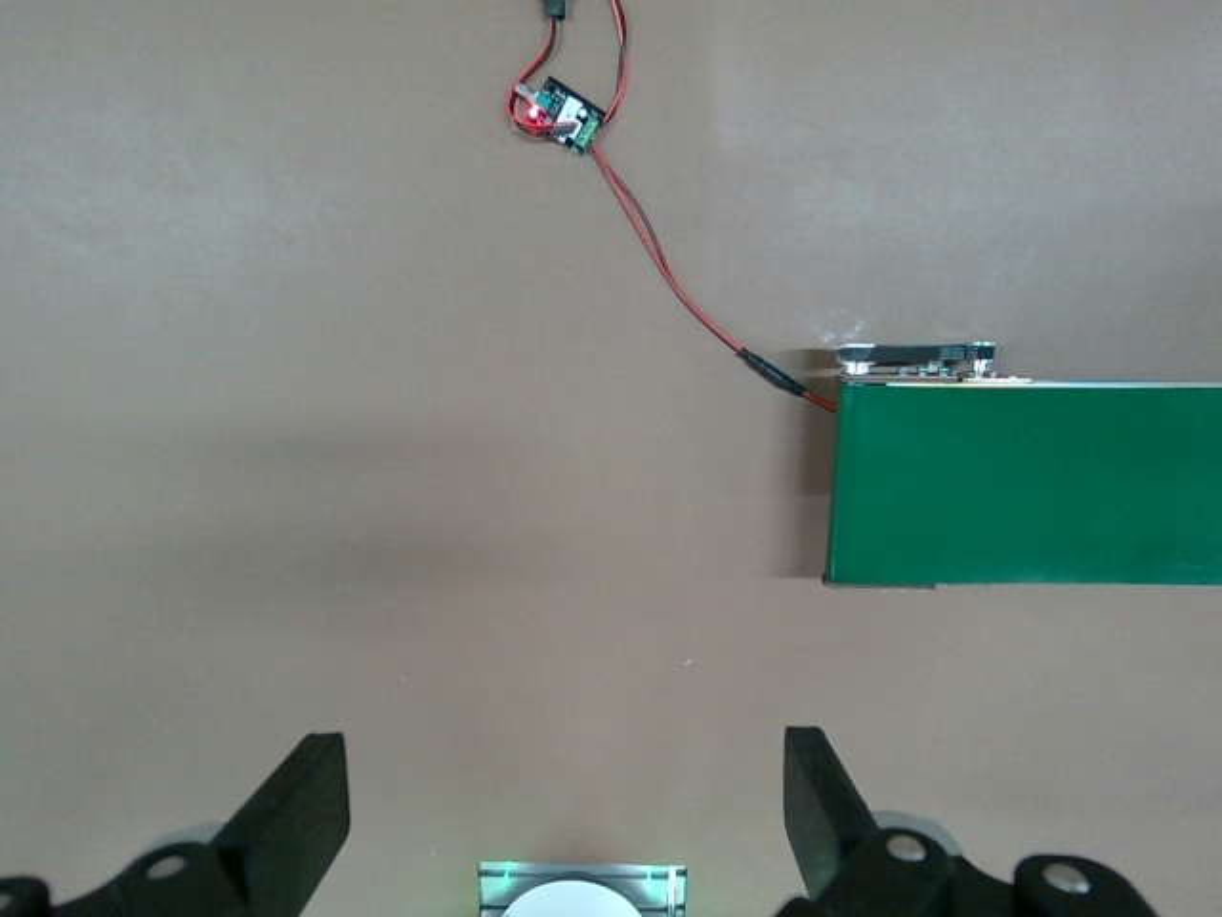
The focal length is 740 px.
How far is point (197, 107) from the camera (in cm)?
54.4
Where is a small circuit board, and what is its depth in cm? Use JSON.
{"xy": [579, 119], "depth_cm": 53.3}
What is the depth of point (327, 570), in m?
0.627
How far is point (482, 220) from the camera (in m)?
0.560
